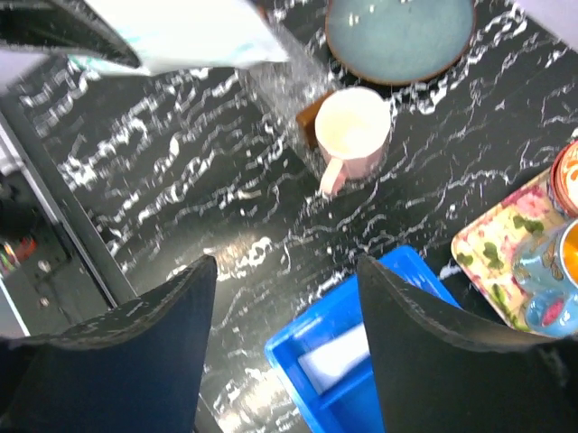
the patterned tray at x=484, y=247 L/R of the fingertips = right
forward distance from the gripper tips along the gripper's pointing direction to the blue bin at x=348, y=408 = 20 millimetres
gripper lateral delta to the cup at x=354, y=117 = right: 73 millimetres
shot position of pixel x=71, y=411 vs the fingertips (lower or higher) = lower
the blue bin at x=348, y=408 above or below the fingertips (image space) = below
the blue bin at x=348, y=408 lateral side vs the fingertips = right
